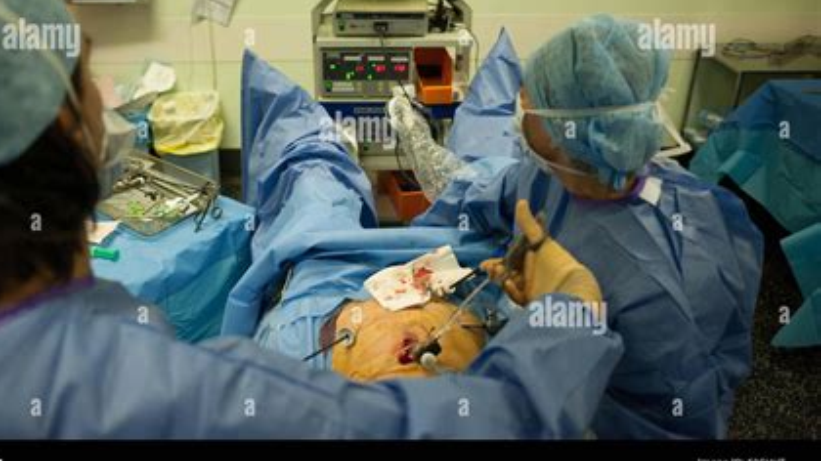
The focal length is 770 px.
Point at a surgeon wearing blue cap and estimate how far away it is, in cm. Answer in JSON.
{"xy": [616, 215], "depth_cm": 113.0}
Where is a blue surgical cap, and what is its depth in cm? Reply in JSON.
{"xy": [601, 84], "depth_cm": 107.5}
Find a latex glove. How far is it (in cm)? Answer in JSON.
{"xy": [542, 266], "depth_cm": 110.4}
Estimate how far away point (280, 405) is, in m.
0.78
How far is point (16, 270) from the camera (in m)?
0.77
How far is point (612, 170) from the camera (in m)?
1.11
